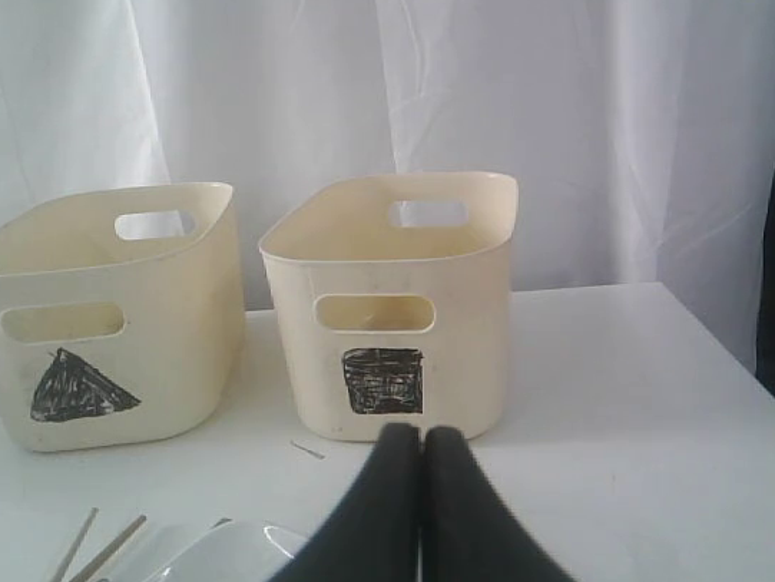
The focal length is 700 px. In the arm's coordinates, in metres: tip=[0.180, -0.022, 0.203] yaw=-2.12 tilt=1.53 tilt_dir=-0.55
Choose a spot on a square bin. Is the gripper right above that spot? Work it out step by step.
Square bin: pixel (396, 291)
Where the gripper would land: below the picture
Gap right in the picture ≈ -0.023 m
Gap up in the picture ≈ 0.323 m
Picture right, in the arm's axes = (cos(yaw), sin(yaw)) = (cos(-2.12), sin(-2.12)) = (-0.522, -0.853)
Picture up, in the arm's axes = (-sin(yaw), cos(yaw)) = (0.853, -0.522)
Move = gap right × picture right + gap up × picture up = -0.023 × (-0.522, -0.853) + 0.323 × (0.853, -0.522) = (0.288, -0.149) m
New position = tip + move = (0.180, -0.022) + (0.288, -0.149) = (0.468, -0.171) m
Length of the move = √(0.288² + (-0.149)²) = 0.324 m
Lined up (within 0.02 m)? 0.324 ≥ 0.02, so no
